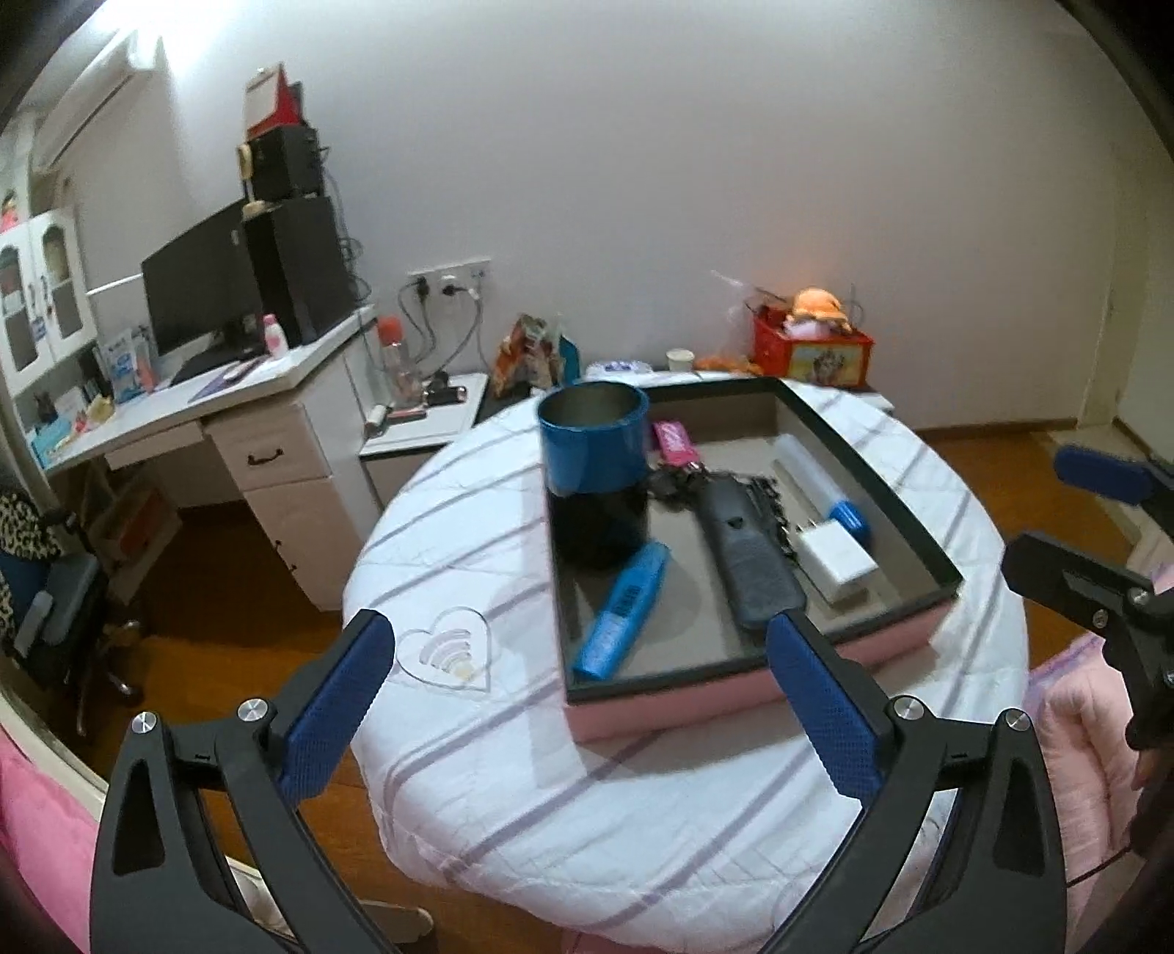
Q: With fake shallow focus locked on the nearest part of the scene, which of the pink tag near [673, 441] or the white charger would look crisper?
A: The white charger.
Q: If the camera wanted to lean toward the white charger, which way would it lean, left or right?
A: Right.
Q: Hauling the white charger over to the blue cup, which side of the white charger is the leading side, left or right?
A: Left.
